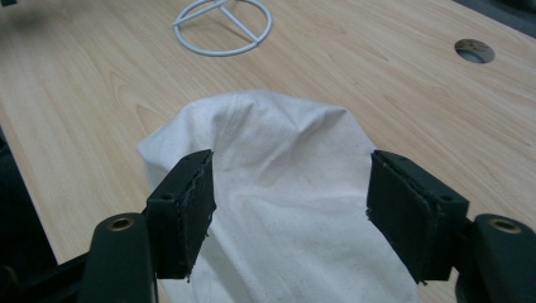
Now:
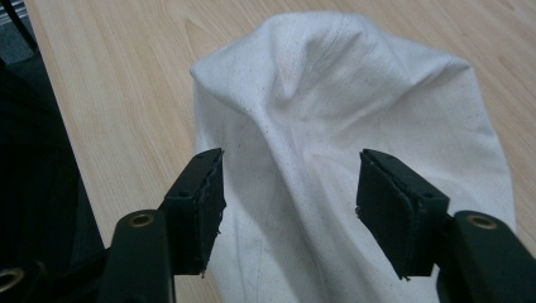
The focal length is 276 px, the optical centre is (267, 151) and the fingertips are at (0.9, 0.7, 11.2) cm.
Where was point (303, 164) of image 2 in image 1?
[227, 204]
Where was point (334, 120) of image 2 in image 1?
[253, 166]
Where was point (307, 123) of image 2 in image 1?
[231, 172]
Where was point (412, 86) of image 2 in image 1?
[301, 132]
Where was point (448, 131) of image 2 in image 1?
[347, 159]
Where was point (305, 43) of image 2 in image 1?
[212, 118]
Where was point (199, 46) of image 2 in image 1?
[150, 124]
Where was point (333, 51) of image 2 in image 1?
[235, 119]
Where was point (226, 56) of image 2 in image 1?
[158, 136]
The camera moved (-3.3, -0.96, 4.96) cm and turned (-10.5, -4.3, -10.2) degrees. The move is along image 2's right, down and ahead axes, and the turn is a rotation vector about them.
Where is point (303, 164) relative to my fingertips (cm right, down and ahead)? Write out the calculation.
Match in image 1: (227, 204)
Lens distortion: small
Corrected for the turn = (227, 204) rotated by (10.5, 4.3, 10.2) degrees = (244, 147)
Shift in x = 244 - 303 = -59 px
Pixels from centre = 244 - 267 = -23 px
Depth = (focal length × move right - pixels from centre × move ahead) / shift = (276 × (-3.3) - (-23) × 4.96) / (-59) = (-910.8 - (-114.08)) / (-59) = -796.72 / (-59) = 13.5 cm
Right of the camera = (x - centre x) × depth / focal length = (303 - 267) × 13.5 / 276 = 1.8 cm
Down from the camera = (y - centre y) × depth / focal length = (164 - 151) × 13.5 / 276 = 0.6 cm
Offset = (right, down, depth) - fingertips = (1.8, 0.6, 13.5) - (0.9, 0.7, 11.2) = (0.9, -0.1, 2.3) cm
Between the fingers? no
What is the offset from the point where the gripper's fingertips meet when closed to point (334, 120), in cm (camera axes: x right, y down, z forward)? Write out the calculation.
Match in image 1: (253, 166)
Lens distortion: small
Corrected for the turn = (253, 166) rotated by (10.5, 4.3, 10.2) degrees = (276, 115)
Shift in x = 276 - 334 = -58 px
Pixels from centre = 276 - 267 = 9 px
Depth = (focal length × move right - pixels from centre × move ahead) / shift = (276 × (-3.3) - 9 × 4.96) / (-58) = (-910.8 - 44.64) / (-58) = -955.44 / (-58) = 16.5 cm
Right of the camera = (x - centre x) × depth / focal length = (334 - 267) × 16.5 / 276 = 4.0 cm
Down from the camera = (y - centre y) × depth / focal length = (120 - 151) × 16.5 / 276 = -1.9 cm
Offset = (right, down, depth) - fingertips = (4.0, -1.9, 16.5) - (0.9, 0.7, 11.2) = (3.1, -2.6, 5.3) cm
Between the fingers? no
